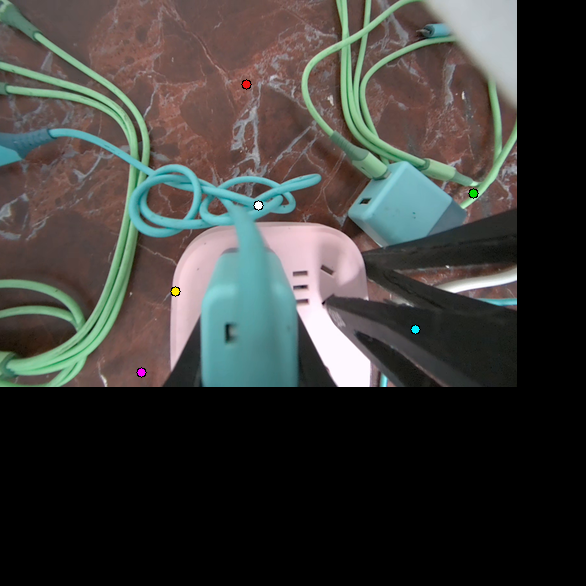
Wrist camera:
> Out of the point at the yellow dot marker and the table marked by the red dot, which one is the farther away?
table marked by the red dot
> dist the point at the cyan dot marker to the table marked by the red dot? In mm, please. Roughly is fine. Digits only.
137
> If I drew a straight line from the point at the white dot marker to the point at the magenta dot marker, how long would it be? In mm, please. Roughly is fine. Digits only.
115
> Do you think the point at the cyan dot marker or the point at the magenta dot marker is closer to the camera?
point at the cyan dot marker
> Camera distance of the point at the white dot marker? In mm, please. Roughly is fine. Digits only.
95
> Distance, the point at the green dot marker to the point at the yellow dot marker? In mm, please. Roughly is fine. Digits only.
194
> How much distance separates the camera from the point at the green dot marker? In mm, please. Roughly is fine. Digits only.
150
